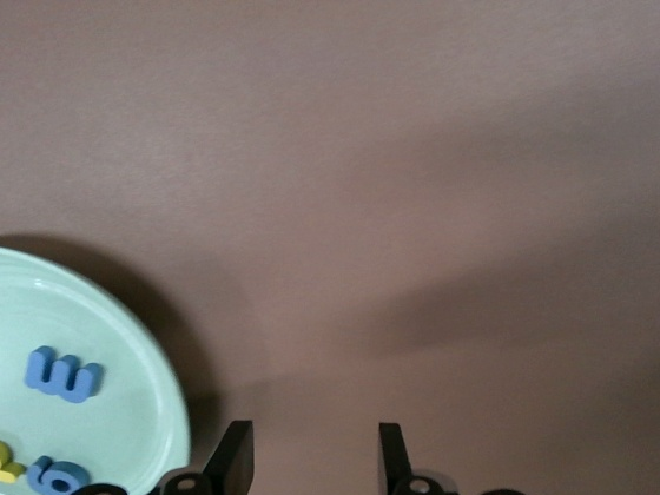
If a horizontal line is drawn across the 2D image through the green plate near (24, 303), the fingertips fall below it.
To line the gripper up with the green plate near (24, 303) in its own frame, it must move 1.8 inches up.
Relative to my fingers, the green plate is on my left.
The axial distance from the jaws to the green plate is 3.5 inches.
